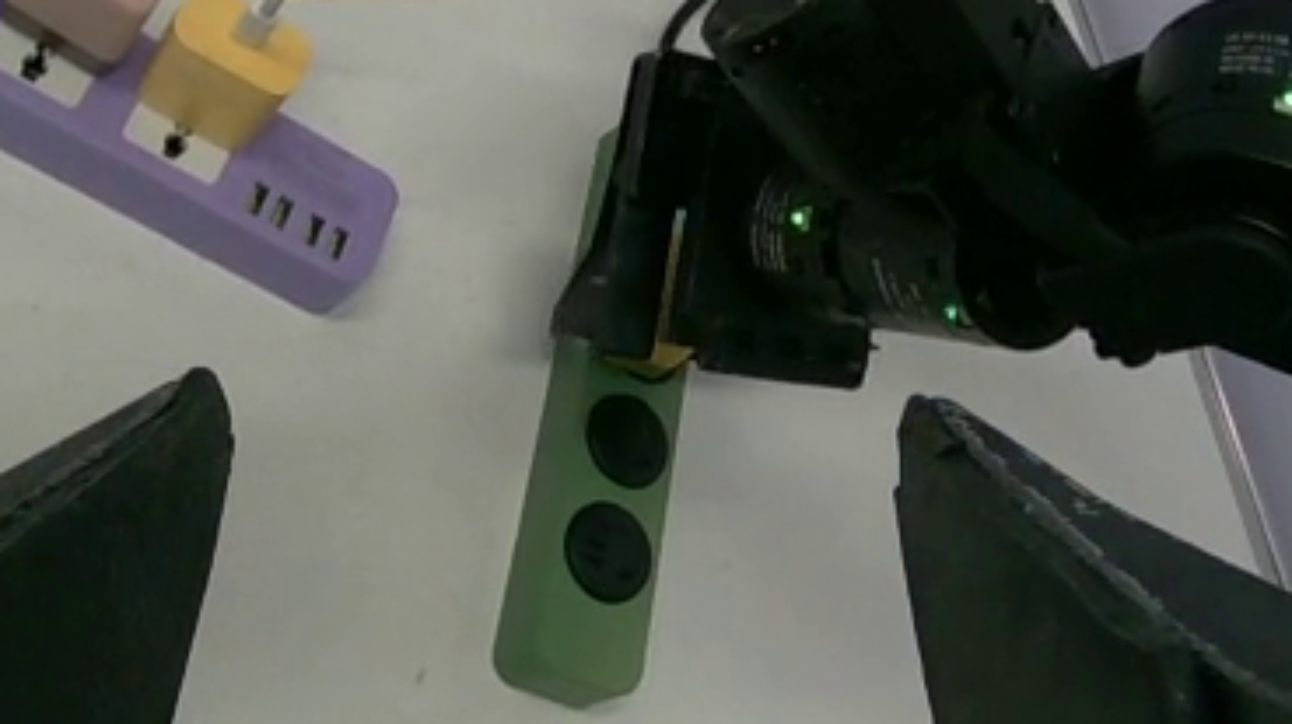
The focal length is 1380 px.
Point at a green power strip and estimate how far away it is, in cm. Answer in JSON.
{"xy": [593, 519], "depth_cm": 49.4}
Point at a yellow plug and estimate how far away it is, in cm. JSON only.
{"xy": [211, 82], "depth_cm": 43.5}
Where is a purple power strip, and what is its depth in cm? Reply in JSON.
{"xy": [295, 215], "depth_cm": 47.1}
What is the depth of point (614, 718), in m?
0.50
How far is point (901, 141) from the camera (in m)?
0.34
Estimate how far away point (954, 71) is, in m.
0.32
